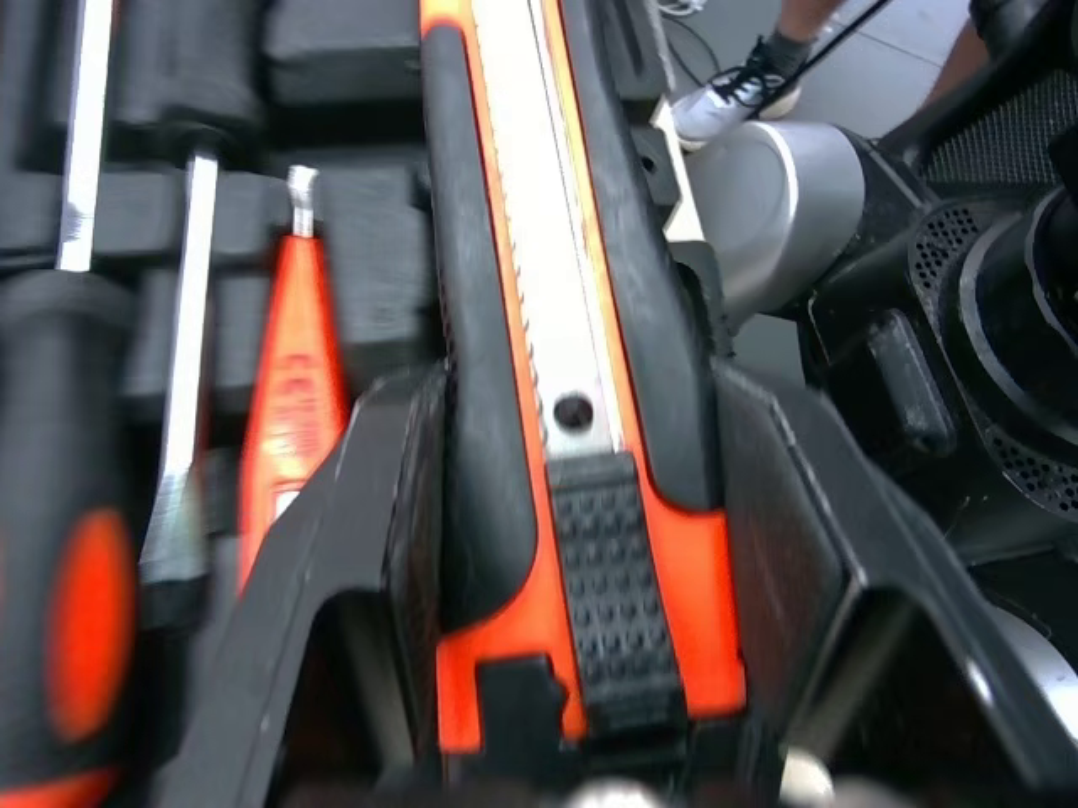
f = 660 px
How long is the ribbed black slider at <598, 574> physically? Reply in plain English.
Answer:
Around 0.034 meters long.
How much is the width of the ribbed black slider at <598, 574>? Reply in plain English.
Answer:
roughly 0.011 meters
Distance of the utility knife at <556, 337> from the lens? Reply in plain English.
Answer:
0.098 meters.
